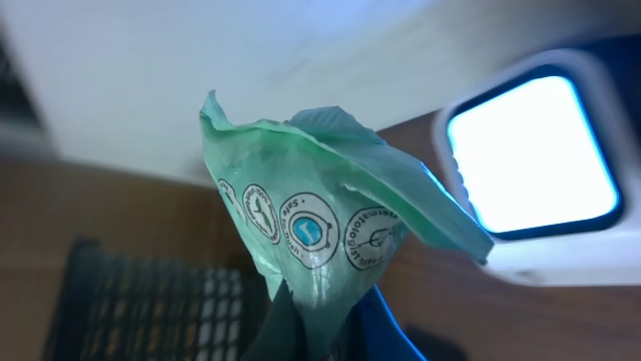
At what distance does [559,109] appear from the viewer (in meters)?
0.152

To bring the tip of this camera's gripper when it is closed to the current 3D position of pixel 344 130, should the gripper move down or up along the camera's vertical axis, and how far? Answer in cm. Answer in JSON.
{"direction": "up", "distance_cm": 4.7}

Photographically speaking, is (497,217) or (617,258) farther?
(497,217)

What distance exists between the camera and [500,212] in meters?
0.177

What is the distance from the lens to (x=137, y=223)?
77.2 centimetres

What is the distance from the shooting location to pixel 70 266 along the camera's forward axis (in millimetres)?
380

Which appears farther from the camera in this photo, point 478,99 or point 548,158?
point 478,99

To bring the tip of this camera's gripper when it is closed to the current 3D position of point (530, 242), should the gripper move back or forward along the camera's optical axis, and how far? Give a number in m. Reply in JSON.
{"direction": "forward", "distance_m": 0.072}

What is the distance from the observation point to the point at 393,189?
0.231ft

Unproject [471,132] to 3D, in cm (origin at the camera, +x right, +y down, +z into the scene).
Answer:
(8.8, -2.7, 18.6)

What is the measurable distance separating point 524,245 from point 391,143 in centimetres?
20.2

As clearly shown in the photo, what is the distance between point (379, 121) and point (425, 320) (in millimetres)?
197

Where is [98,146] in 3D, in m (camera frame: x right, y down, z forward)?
(-0.417, -0.061, 0.614)

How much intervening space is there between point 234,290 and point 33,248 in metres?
0.474

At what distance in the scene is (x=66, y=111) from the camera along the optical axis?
1.458 feet

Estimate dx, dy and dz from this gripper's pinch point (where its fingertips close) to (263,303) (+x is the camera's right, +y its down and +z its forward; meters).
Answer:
(-0.088, 0.170, 0.440)

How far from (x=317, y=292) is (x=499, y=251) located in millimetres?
147

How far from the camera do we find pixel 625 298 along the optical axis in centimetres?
18.4

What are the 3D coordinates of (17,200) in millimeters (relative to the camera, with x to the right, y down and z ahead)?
(-609, 42, 653)

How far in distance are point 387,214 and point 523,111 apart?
0.441 ft

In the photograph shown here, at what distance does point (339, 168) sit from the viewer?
0.073 m

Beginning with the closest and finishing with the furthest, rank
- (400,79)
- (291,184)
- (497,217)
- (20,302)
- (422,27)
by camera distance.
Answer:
(291,184)
(497,217)
(422,27)
(400,79)
(20,302)

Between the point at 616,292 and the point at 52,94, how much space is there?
1.846ft

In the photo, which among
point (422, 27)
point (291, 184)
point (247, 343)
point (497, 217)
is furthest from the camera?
point (247, 343)

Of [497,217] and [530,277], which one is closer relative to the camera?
[497,217]

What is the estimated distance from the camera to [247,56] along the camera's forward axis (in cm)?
26.1

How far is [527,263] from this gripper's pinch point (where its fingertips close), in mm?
133
